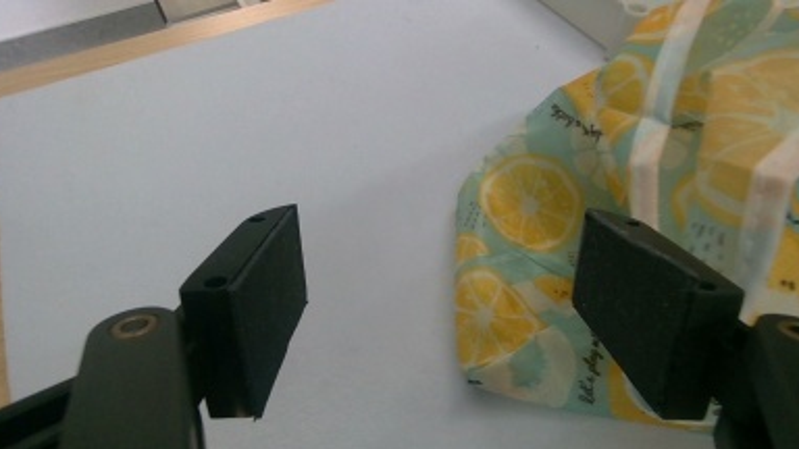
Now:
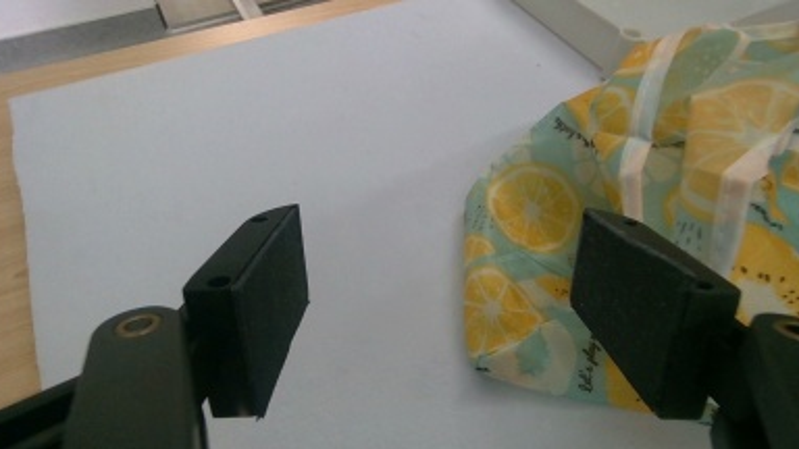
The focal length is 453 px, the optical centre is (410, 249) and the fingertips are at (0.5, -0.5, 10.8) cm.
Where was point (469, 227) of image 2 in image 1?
[461, 226]
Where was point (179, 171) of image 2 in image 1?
[161, 172]
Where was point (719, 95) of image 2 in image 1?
[746, 70]
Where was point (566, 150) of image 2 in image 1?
[565, 139]
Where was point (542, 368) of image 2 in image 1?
[538, 380]
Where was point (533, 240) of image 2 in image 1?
[531, 237]
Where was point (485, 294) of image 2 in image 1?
[477, 299]
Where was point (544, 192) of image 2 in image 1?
[541, 185]
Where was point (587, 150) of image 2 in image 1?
[587, 139]
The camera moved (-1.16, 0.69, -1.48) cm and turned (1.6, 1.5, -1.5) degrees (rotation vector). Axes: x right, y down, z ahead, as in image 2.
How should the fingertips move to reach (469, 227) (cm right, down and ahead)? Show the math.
Same point in image 1: (461, 226)
Lens distortion: small
Corrected for the turn = (461, 226) rotated by (-1.6, -1.5, 1.5) degrees = (449, 240)
Disparity in x = 449 - 469 = -20 px
Pixels from centre = 449 - 410 = 39 px
Depth = (focal length · move right - pixels from centre · move ahead) / disparity = (453 · (-1.16) - 39 · (-1.48)) / (-20) = (-525.48 - (-57.72)) / (-20) = -467.76 / (-20) = 23.4 cm
Right of the camera = (x - centre x) · depth / focal length = (469 - 410) · 23.4 / 453 = 3.0 cm
Down from the camera = (y - centre y) · depth / focal length = (227 - 249) · 23.4 / 453 = -1.1 cm
Offset = (right, down, depth) - fingertips = (3.0, -1.1, 23.4) - (0.5, -0.5, 10.8) = (2.5, -0.6, 12.6) cm
Between the fingers? no
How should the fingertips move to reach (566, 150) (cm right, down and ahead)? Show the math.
Same point in image 1: (565, 139)
Lens distortion: small, but the point shifts too little to triangulate reliably
Depth by eye ≈ 23.7 cm
Right of the camera = (x - centre x) · depth / focal length = (566 - 410) · 23.7 / 453 = 8.2 cm
Down from the camera = (y - centre y) · depth / focal length = (150 - 249) · 23.7 / 453 = -5.2 cm
Offset = (right, down, depth) - fingertips = (8.2, -5.2, 23.7) - (0.5, -0.5, 10.8) = (7.7, -4.7, 12.9) cm
Between the fingers? no
